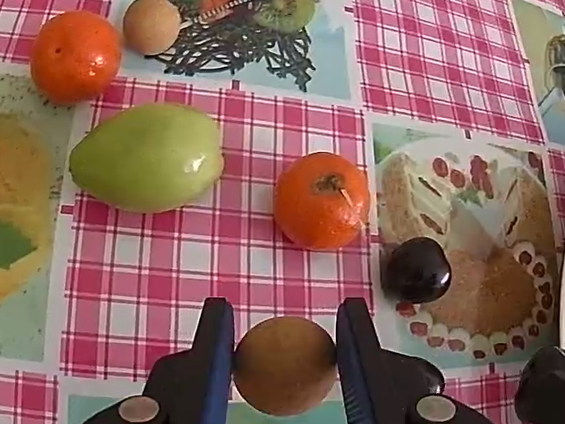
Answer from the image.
Need to know how long the green fruit at (154, 156) is before moving on. Give it in metres.
0.053 meters
I need the width of the green fruit at (154, 156). Give it in metres.
0.037 meters
